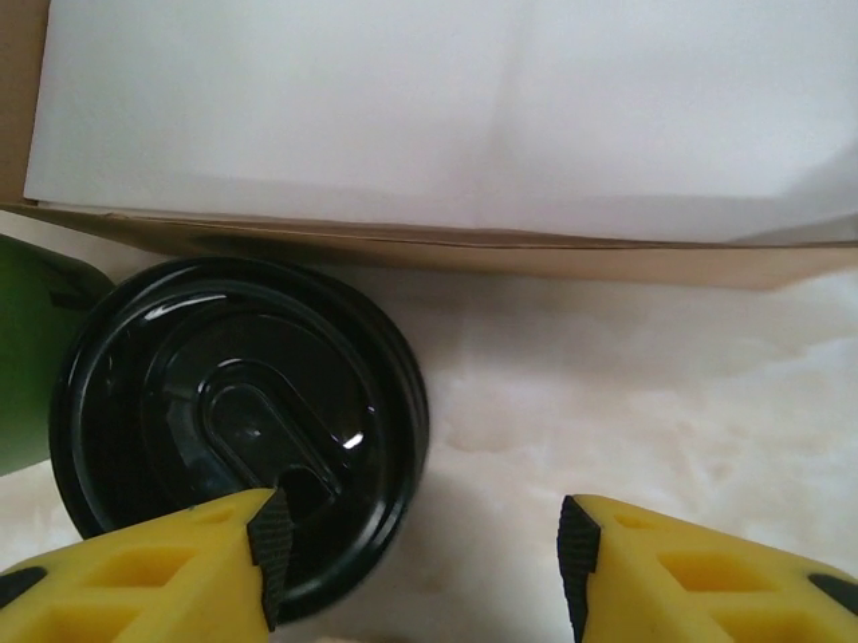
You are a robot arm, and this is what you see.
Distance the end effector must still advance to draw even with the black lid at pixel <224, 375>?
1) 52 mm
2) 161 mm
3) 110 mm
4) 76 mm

1)

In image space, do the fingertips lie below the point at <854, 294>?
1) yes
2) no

1)

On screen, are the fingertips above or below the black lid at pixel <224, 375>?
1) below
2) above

1)

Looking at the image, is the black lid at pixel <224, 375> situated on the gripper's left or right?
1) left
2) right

1)

